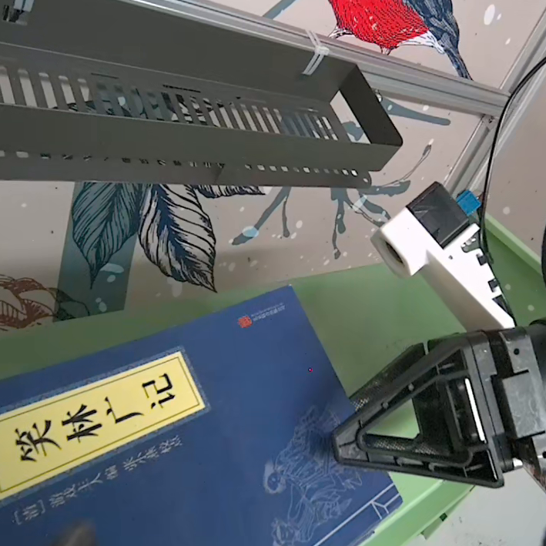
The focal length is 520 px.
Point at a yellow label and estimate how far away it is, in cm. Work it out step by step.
Pixel: (49, 437)
Opposite edges: (74, 390), (100, 455)
Apparent size = sqrt((100 - 74)^2 + (455 - 390)^2) = 70 px
True size ≈ 3.0 cm
Depth = focal length * true size / apparent size = 520 * 3.0 / 70 = 22.3 cm
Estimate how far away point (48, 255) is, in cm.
57.7
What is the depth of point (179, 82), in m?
0.481
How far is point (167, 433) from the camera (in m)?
0.250
